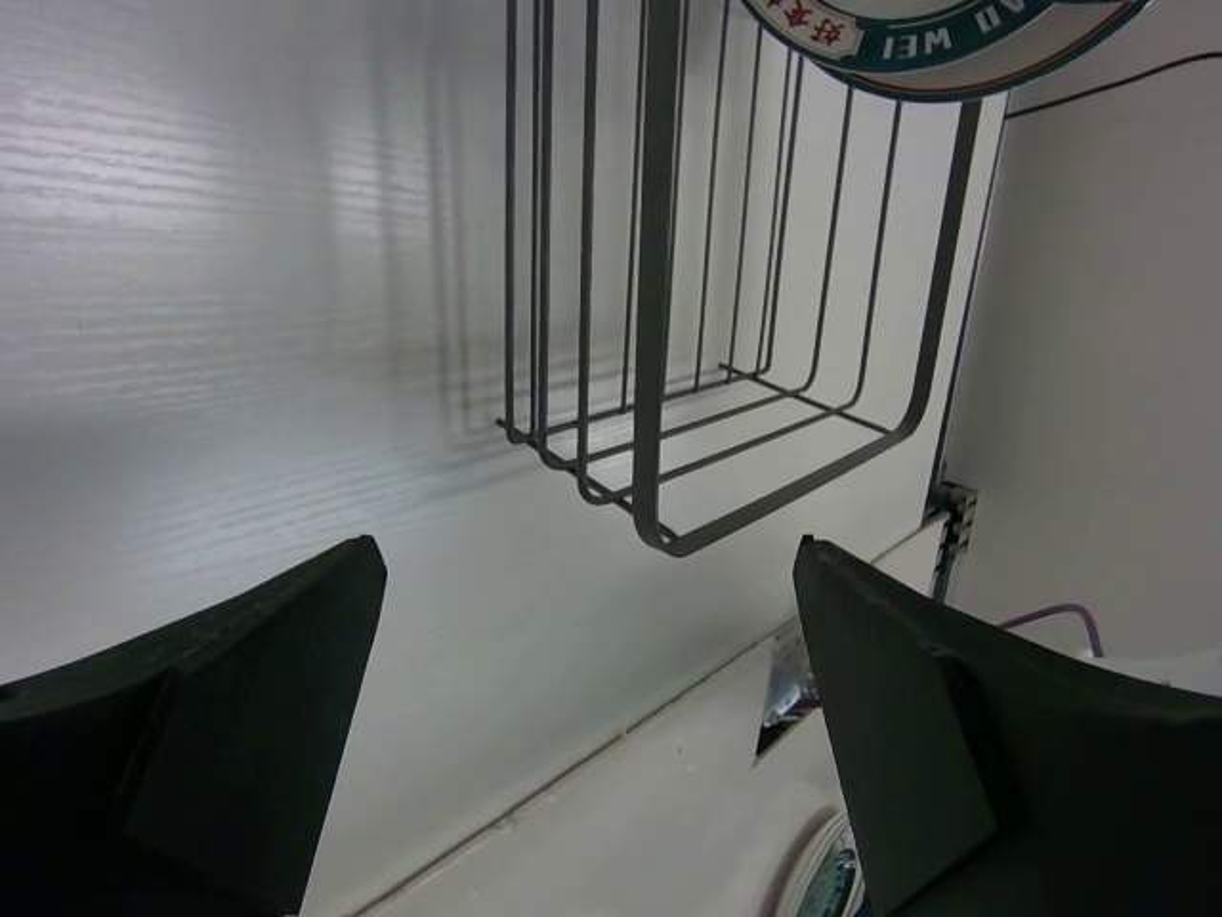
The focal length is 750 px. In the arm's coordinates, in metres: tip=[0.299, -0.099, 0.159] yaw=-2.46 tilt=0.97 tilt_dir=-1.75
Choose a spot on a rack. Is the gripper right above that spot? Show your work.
Rack: at (646, 381)
Spot straight below the gripper: (244, 420)
Offset right in the picture ≈ 0.074 m
Offset up in the picture ≈ 0.016 m
Picture right, in the arm's axes = (cos(yaw), sin(yaw)) = (cos(-2.46), sin(-2.46)) = (-0.777, -0.630)
Picture up, in the arm's axes = (-sin(yaw), cos(yaw)) = (0.630, -0.777)
Move = offset right × picture right + offset up × picture up = 0.074 × (-0.777, -0.630) + 0.016 × (0.630, -0.777) = (-0.047, -0.059) m
New position = tip + move = (0.299, -0.099) + (-0.047, -0.059) = (0.252, -0.158) m
Distance to move = √((-0.047)² + (-0.059)²) = 0.075 m
Lined up (within 0.02 m)? 0.075 ≥ 0.02, so no
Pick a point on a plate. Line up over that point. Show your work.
Plate: at (863, 37)
Spot straight below the gripper: (244, 420)
Offset right in the picture ≈ 0.292 m
Offset up in the picture ≈ 0.149 m
Picture right, in the arm's axes = (cos(yaw), sin(yaw)) = (cos(-2.46), sin(-2.46)) = (-0.777, -0.630)
Picture up, in the arm's axes = (-sin(yaw), cos(yaw)) = (0.630, -0.777)
Move = offset right × picture right + offset up × picture up = 0.292 × (-0.777, -0.630) + 0.149 × (0.630, -0.777) = (-0.133, -0.300) m
New position = tip + move = (0.299, -0.099) + (-0.133, -0.300) = (0.166, -0.399) m
Distance to move = √((-0.133)² + (-0.300)²) = 0.328 m
Already lined up (within 0.02 m)? 0.328 ≥ 0.02, so no
